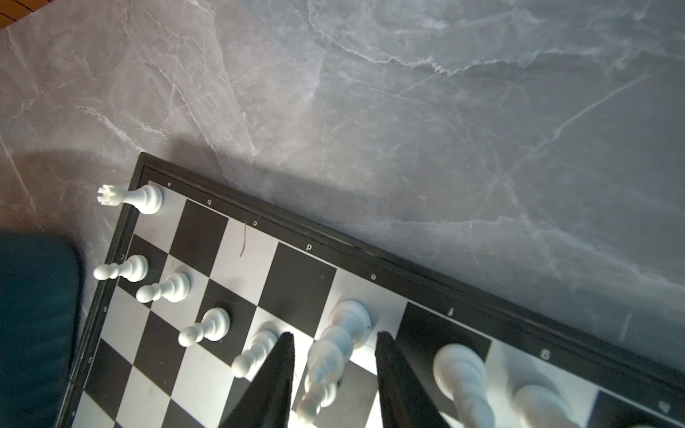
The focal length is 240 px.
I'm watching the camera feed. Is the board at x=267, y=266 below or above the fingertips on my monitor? above
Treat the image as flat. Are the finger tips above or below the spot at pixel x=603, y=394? above
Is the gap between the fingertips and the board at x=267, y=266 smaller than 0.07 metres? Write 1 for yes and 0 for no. 1
